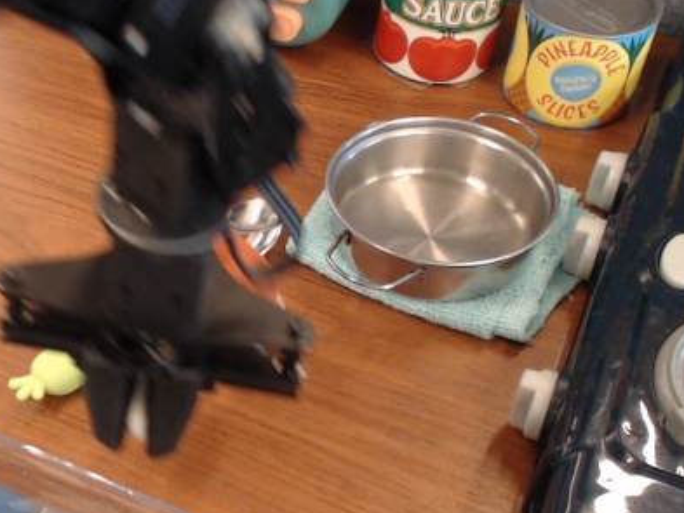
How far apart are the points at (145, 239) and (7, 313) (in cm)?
7.7
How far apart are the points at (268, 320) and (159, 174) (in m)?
0.075
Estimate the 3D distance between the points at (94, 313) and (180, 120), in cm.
8.1
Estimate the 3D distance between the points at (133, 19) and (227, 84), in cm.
3.9
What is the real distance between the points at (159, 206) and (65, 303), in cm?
5.9
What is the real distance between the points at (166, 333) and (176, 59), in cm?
11.6
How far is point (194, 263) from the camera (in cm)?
30.6
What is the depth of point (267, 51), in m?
0.255
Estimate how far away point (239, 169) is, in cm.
27.9
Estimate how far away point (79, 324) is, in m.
0.350
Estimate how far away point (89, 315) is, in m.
0.330
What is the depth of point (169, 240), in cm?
29.1
